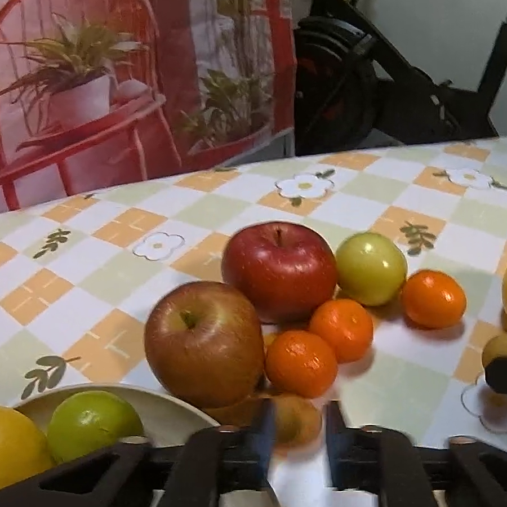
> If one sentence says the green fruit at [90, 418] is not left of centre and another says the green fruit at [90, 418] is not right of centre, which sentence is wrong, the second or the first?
the first
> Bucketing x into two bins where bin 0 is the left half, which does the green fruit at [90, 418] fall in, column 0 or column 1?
column 0
